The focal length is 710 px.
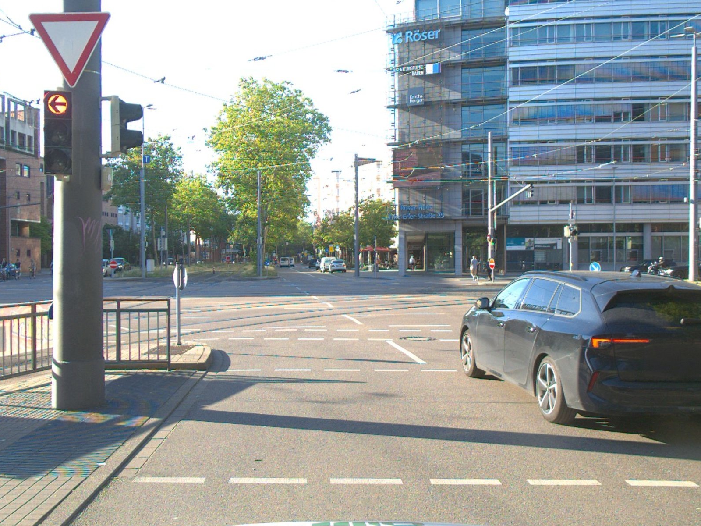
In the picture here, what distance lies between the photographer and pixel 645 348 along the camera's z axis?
5.95 meters

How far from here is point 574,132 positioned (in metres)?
60.2

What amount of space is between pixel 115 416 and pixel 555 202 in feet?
189

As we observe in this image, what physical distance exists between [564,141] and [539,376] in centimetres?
5638

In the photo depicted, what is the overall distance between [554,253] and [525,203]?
5231 millimetres

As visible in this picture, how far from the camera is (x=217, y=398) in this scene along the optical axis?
7989 millimetres

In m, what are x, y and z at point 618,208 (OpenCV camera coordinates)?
(22.44, -4.33, 59.83)

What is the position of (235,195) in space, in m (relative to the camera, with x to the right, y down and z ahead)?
(-11.88, -6.65, 72.75)

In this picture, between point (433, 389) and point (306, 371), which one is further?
point (306, 371)

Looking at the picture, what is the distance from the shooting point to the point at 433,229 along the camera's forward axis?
63916mm

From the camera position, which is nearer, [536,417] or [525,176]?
[536,417]

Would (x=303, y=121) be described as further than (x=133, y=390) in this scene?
Yes

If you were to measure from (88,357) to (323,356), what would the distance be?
191 inches

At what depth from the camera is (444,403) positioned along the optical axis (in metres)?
7.86

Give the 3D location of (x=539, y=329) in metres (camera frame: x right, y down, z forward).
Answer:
(1.95, 0.65, 7.34)

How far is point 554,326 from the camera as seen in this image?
702cm

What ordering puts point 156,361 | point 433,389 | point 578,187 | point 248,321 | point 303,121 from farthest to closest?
point 303,121, point 578,187, point 248,321, point 156,361, point 433,389

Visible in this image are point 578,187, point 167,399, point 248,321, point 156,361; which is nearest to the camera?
point 167,399

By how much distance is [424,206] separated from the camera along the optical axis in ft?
206

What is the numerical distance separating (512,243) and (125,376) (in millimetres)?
56635

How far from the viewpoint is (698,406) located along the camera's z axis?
5838 mm

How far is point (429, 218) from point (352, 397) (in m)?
55.4

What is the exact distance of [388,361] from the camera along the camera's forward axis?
36.5ft
